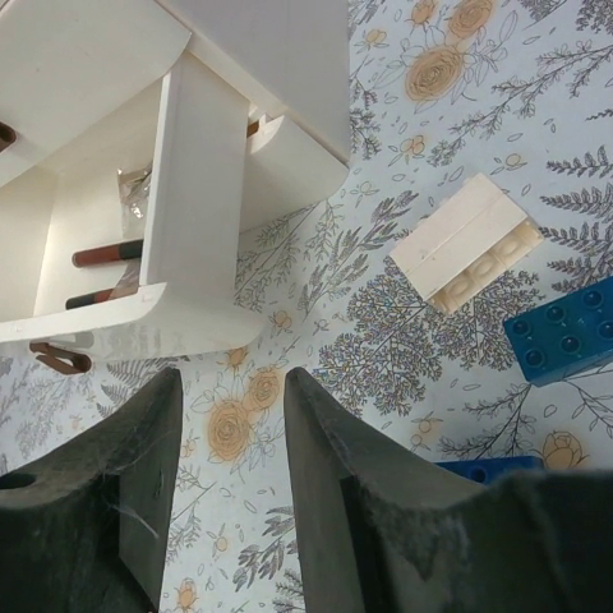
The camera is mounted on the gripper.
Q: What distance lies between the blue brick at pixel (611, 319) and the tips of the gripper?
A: Approximately 18.7 centimeters.
